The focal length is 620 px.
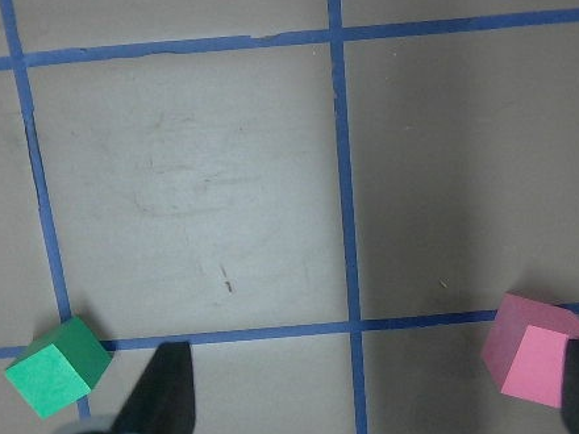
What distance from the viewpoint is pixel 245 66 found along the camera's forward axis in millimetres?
462

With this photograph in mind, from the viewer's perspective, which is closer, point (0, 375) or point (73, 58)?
point (73, 58)

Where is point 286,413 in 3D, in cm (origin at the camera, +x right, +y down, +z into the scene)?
(-0.2, 17.1, 54.0)

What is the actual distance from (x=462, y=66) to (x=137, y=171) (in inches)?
10.33

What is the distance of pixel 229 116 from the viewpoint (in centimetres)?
47.3

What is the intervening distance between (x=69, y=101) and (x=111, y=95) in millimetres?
33

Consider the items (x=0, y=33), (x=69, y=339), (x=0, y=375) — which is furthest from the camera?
(x=0, y=375)

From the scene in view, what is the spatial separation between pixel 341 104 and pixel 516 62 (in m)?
0.135

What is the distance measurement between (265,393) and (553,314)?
0.816ft

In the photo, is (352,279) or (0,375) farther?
(0,375)

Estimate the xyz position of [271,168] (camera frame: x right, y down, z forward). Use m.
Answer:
(-0.014, -0.038, 0.482)

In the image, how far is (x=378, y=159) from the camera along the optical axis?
1.561ft

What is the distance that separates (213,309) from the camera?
517 millimetres

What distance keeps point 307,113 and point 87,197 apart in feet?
0.609

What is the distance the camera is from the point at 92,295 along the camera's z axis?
520 mm

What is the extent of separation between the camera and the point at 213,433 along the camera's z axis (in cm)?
54.9

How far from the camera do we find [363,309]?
1.674 feet

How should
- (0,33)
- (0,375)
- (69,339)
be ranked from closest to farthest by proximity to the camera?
(0,33) < (69,339) < (0,375)

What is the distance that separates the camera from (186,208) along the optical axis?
0.495m

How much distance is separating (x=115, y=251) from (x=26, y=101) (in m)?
0.133

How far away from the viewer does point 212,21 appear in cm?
45.5

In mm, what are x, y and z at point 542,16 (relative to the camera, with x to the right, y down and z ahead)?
(187, -148, 439)
